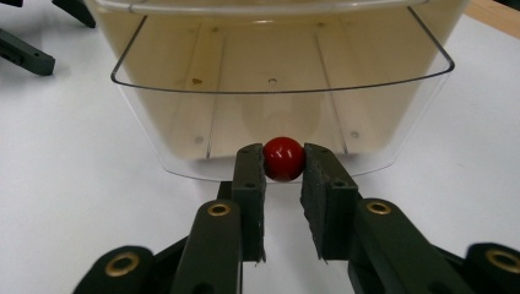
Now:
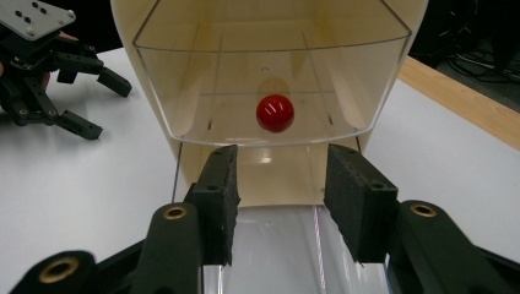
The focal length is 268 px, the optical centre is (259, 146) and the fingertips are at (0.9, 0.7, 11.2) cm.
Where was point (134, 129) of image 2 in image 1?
[99, 64]
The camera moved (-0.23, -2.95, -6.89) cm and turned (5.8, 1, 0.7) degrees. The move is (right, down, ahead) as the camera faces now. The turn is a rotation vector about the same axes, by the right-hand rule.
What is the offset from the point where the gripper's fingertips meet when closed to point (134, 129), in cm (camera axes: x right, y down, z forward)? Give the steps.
Match in image 1: (99, 64)
Lens distortion: small
Without the rotation = (99, 64) rotated by (-5.8, -1, -0.7) degrees = (96, 94)
Disparity in x = 96 − 134 = -38 px
Pixels from centre = 96 − 259 = -163 px
Depth = (focal length × move right − pixels from centre × move ahead) ÷ disparity = (268 × (-0.23) − (-163) × (-6.89)) ÷ (-38) = (-61.64 − 1123.07) ÷ (-38) = -1184.71 ÷ (-38) = 31.2 cm
Right of the camera = (x − centre x) × depth ÷ focal length = (134 − 259) × 31.2 ÷ 268 = -14.6 cm
Down from the camera = (y − centre y) × depth ÷ focal length = (129 − 146) × 31.2 ÷ 268 = -2.0 cm
From the fingertips = (right, down, depth) − fingertips = (-14.6, -2.0, 31.2) − (0.9, 0.7, 11.2) = (-15.5, -2.7, 20.0) cm
Between the fingers? no
